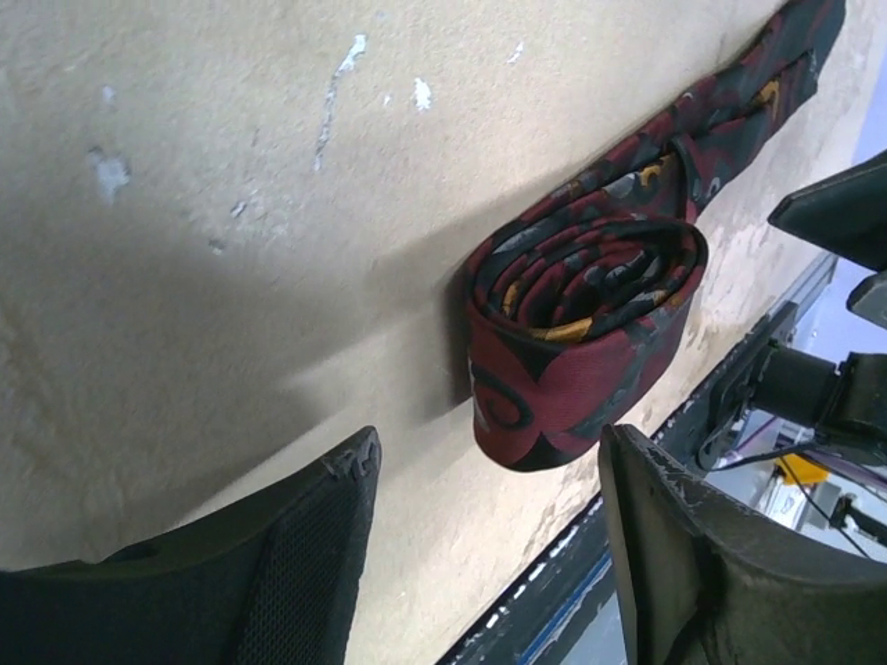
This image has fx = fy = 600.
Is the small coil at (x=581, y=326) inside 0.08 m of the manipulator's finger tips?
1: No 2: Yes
2
